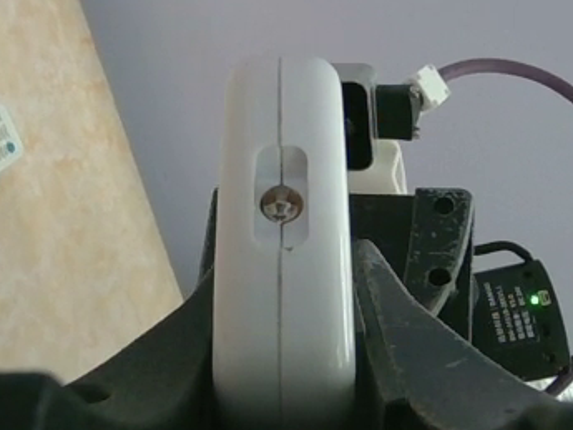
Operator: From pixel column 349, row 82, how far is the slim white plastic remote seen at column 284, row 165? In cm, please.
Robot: ~20.7 cm
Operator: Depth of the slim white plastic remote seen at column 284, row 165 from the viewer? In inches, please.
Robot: ~3.8 in
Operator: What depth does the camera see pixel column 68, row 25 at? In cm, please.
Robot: ~76.1 cm
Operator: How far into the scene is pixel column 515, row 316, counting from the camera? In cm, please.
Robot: ~33.1 cm
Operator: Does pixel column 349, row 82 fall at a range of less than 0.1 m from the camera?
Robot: No
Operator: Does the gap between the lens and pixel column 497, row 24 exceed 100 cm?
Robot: No
